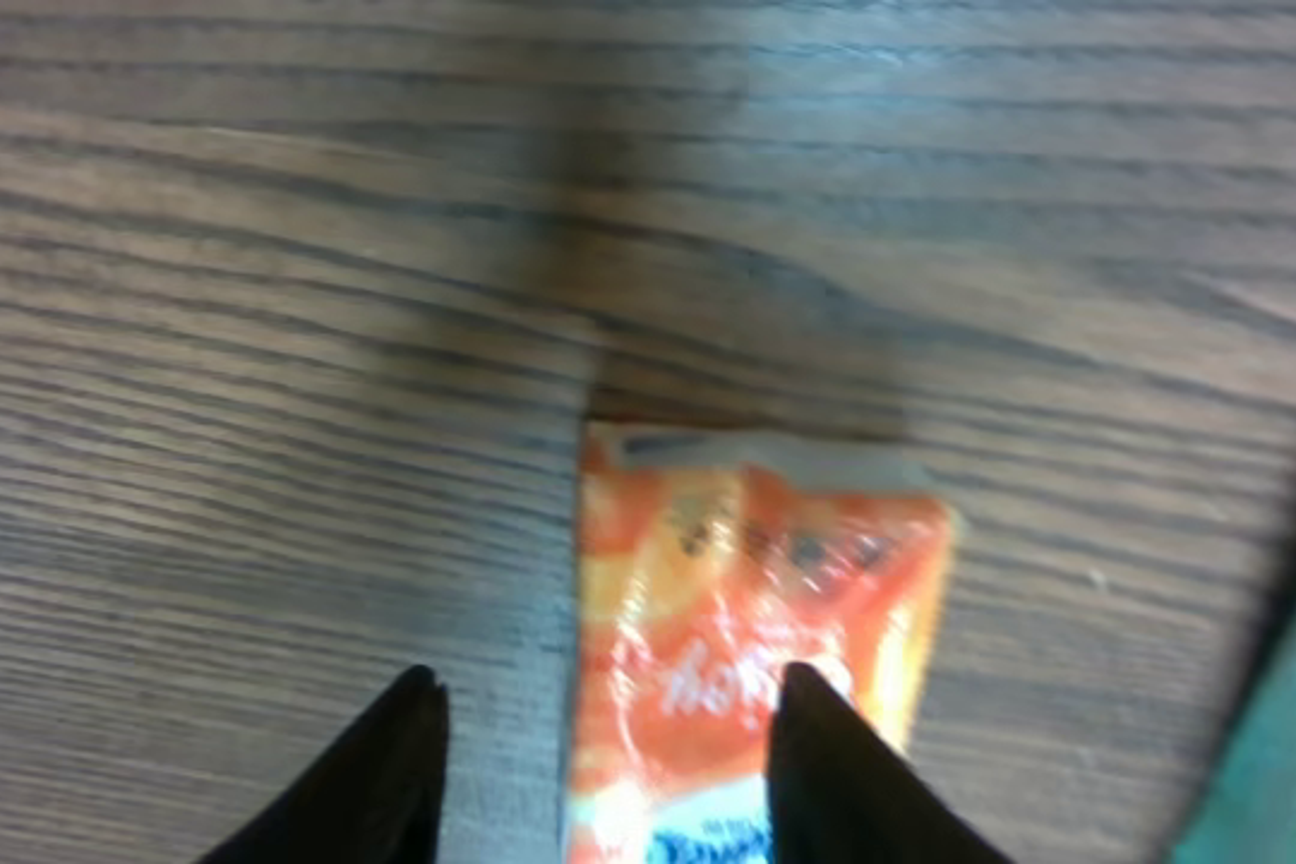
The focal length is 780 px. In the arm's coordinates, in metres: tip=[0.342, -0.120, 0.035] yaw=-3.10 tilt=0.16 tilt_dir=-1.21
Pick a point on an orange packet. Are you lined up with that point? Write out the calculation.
Orange packet: at (769, 538)
Spot straight below the gripper: (600, 603)
Error right in the picture ~ 0.026 m
Error up in the picture ~ 0.012 m
Picture right, in the arm's axes = (cos(yaw), sin(yaw)) = (cos(-3.10), sin(-3.10)) = (-0.999, -0.042)
Picture up, in the arm's axes = (-sin(yaw), cos(yaw)) = (0.042, -0.999)
Move = error right * picture right + error up * picture up = 0.026 * (-0.999, -0.042) + 0.012 * (0.042, -0.999) = (-0.025, -0.013) m
Target = tip + move = (0.342, -0.120) + (-0.025, -0.013) = (0.317, -0.133) m
Length of the move = sqrt((-0.025)**2 + (-0.013)**2) = 0.028 m
Lined up (within 0.02 m)? 0.028 >= 0.02, so no
